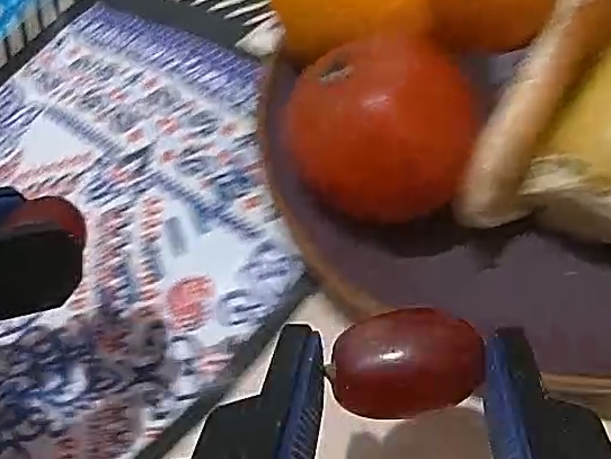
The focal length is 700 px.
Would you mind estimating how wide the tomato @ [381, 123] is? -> Probably around 47 mm.
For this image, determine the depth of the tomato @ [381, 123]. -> 159 mm or so.
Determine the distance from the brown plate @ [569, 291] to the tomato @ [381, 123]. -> ~65 mm
